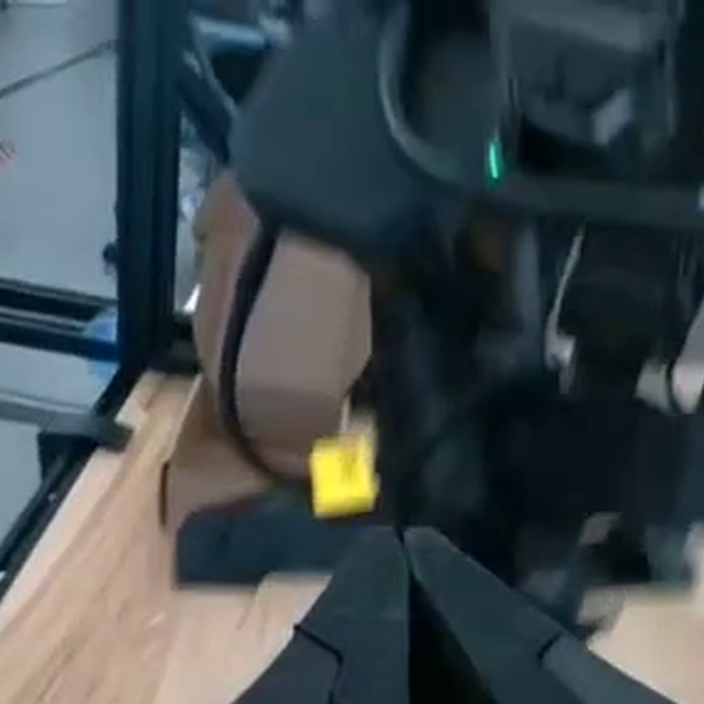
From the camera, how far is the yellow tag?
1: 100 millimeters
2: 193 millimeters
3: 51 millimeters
2
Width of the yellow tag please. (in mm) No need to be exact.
15 millimeters
